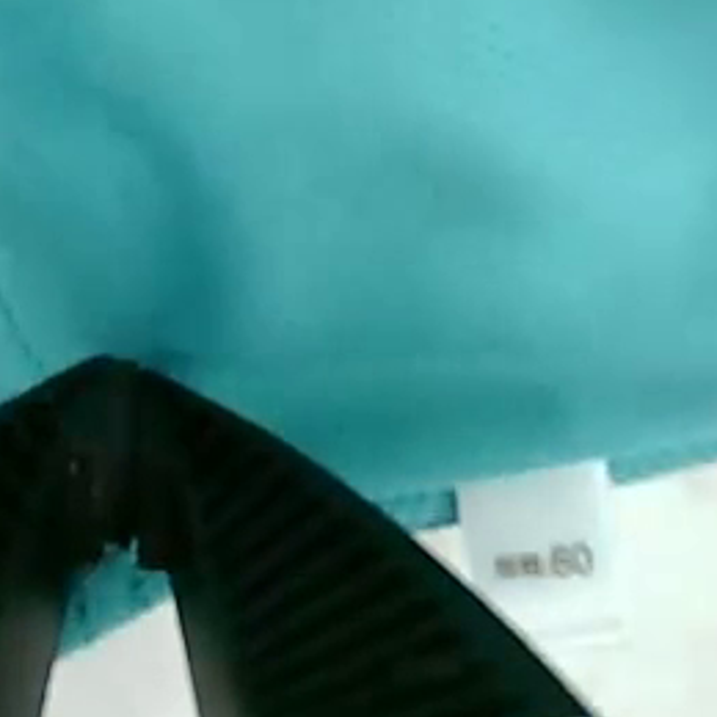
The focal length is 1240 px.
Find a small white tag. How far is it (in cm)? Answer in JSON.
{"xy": [536, 530], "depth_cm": 12.4}
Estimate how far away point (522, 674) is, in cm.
8.7
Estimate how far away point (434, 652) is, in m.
0.089
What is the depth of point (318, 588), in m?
0.096
